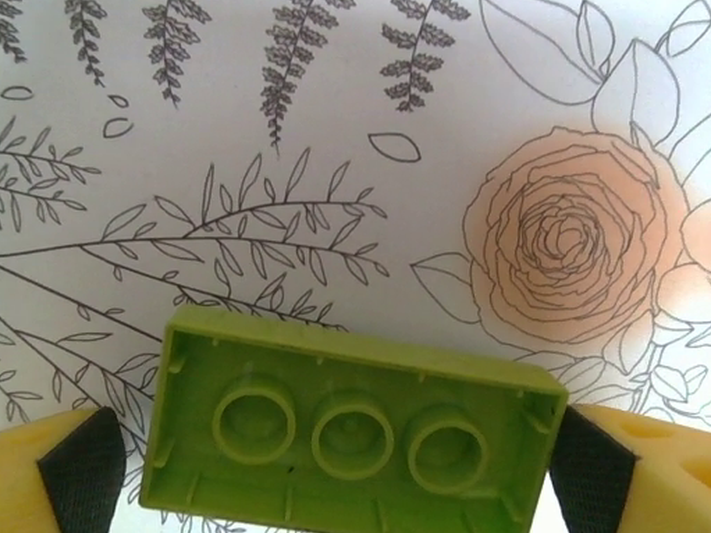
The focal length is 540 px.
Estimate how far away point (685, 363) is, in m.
0.100
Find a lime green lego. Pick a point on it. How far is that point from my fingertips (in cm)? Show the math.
Where the fingertips would meet: pixel (336, 431), depth ≈ 9.4 cm
Lime green lego: pixel (310, 427), depth ≈ 8.9 cm
Forward = object depth - fingertip depth = 8.9 - 9.4 = -0.5 cm
Right of the fingertips ≈ -0.4 cm
Down from the fingertips ≈ -0.2 cm
Distance = √(forward² + right² + down²) = √((-0.5)² + (-0.4)² + (-0.2)²) = 0.7 cm
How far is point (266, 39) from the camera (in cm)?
8.8
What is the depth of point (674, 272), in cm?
9.7
